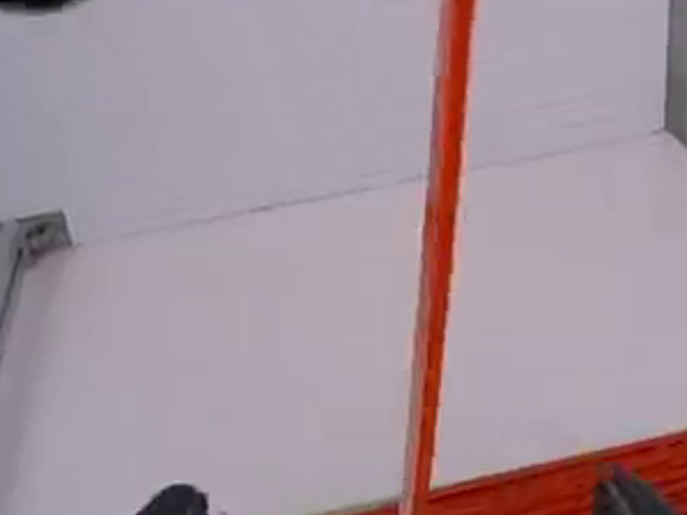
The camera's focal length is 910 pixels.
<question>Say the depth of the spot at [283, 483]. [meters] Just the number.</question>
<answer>0.593</answer>
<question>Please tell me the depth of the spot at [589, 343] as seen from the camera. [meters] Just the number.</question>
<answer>0.664</answer>
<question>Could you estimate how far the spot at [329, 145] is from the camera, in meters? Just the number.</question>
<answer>0.870</answer>
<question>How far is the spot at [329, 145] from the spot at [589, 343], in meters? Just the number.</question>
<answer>0.332</answer>
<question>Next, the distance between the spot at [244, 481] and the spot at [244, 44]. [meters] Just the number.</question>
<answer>0.396</answer>
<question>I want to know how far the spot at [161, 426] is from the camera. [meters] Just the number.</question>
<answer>0.653</answer>
